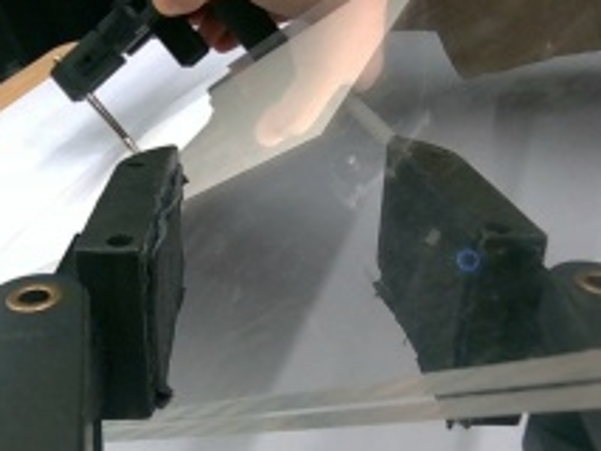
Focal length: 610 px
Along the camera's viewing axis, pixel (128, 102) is 0.446 metres out.
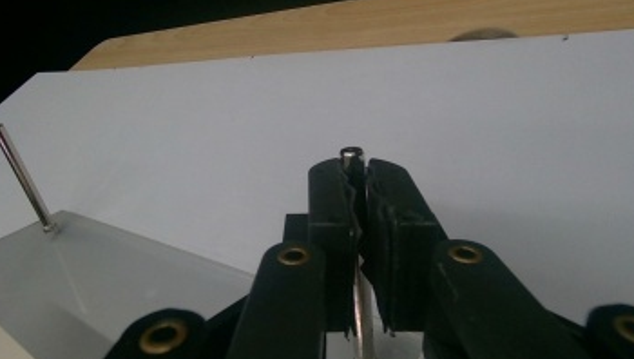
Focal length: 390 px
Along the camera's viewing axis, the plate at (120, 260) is 0.204 metres out.
